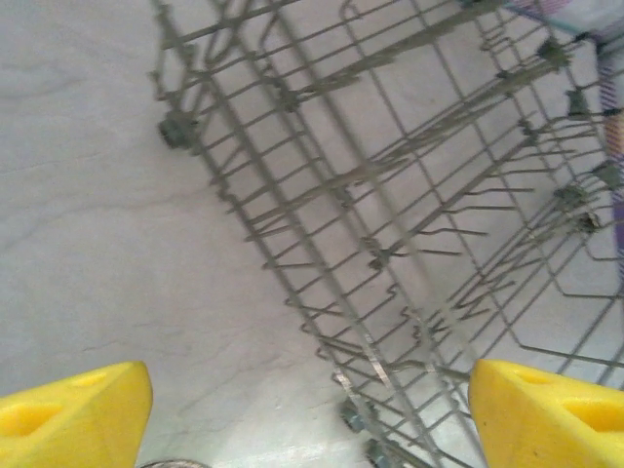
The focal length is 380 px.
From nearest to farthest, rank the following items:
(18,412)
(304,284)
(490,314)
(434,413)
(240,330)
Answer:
(18,412), (240,330), (304,284), (434,413), (490,314)

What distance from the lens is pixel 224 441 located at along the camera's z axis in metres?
0.351

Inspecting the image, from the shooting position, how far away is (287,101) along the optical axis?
1.242 ft

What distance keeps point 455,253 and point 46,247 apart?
0.438m

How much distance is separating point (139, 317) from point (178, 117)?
0.585ft

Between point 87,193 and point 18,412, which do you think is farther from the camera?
point 87,193

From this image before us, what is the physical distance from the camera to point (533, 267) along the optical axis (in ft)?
1.795

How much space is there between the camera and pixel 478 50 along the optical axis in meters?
0.551

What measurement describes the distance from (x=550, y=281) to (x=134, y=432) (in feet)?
1.993

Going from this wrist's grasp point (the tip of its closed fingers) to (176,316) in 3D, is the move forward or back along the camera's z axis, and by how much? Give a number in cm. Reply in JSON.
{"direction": "forward", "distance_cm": 25.4}

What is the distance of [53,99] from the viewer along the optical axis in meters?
0.326

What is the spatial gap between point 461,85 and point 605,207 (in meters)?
0.322

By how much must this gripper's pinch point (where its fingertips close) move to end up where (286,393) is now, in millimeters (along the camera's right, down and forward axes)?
(-21, 122, 286)

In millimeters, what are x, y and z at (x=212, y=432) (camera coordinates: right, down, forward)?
(-86, 180, 348)

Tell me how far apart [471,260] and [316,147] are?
25.6 cm

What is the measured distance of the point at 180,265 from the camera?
0.353m

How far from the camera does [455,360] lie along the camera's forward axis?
0.458 metres

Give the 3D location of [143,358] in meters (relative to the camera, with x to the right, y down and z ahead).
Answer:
(-0.142, 0.108, 0.333)

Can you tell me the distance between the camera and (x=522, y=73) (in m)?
0.528

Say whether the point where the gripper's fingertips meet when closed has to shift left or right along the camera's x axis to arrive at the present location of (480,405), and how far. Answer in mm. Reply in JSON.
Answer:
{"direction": "right", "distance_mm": 40}

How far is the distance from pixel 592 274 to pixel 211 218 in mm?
596

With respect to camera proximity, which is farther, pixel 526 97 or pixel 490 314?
pixel 526 97

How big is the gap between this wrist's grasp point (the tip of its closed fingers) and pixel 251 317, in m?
0.289

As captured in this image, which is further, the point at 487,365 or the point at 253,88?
the point at 253,88

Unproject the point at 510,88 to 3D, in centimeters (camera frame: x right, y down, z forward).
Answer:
(28.2, -20.3, 52.5)

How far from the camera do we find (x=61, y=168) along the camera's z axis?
0.323 meters

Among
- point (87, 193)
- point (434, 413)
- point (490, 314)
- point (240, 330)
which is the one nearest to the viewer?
point (87, 193)
